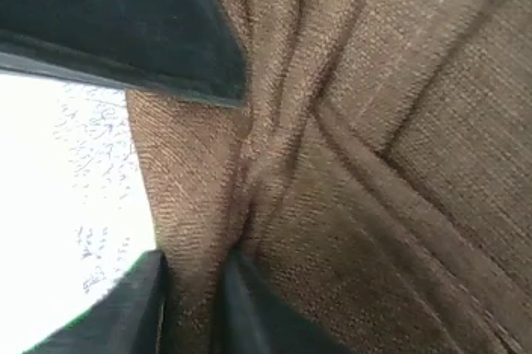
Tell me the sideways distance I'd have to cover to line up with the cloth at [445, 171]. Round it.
5 cm right
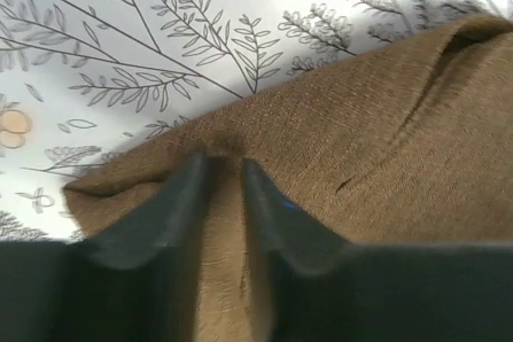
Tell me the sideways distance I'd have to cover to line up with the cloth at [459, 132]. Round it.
9 cm right
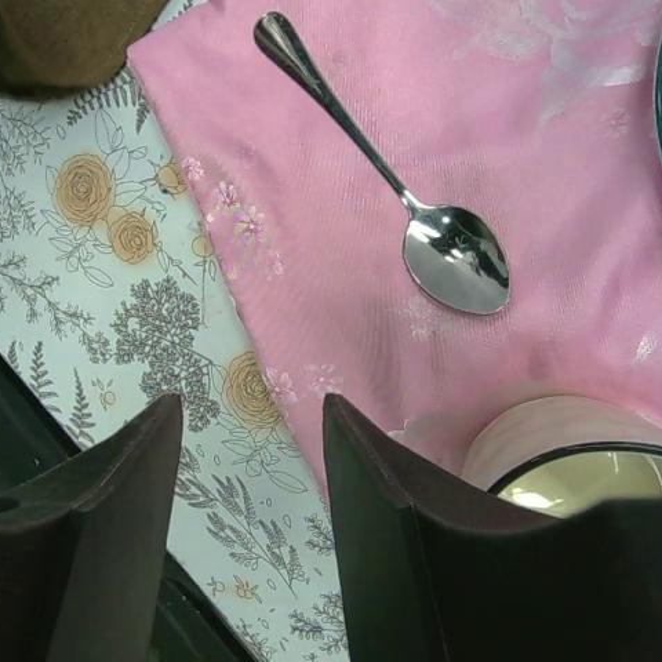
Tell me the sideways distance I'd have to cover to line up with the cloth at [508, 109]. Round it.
10 cm right
